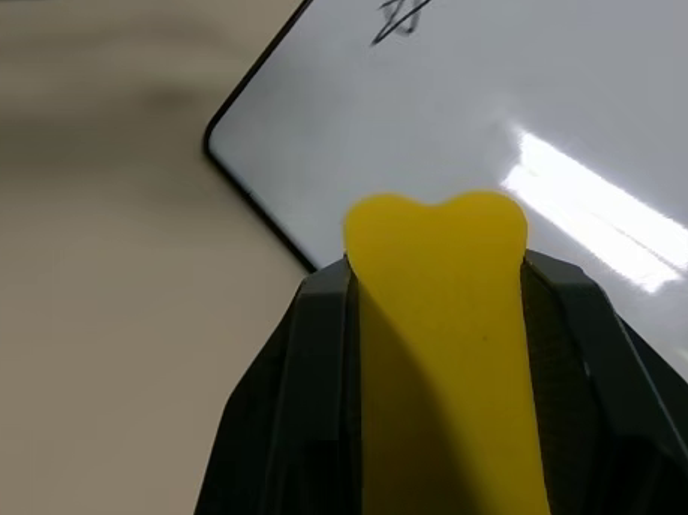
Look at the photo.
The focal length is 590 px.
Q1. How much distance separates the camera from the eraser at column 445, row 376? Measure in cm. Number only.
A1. 8.9

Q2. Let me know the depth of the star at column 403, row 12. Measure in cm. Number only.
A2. 20.9

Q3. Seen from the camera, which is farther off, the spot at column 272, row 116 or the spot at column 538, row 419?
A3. spot at column 272, row 116

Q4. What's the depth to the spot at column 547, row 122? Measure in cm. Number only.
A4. 16.7

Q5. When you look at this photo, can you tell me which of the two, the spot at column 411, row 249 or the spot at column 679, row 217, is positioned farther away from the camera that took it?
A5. spot at column 679, row 217

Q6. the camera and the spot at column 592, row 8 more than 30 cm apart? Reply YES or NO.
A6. NO.

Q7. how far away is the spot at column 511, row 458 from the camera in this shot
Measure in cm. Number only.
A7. 8.4

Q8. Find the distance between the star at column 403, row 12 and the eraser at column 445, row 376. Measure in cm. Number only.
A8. 16.1

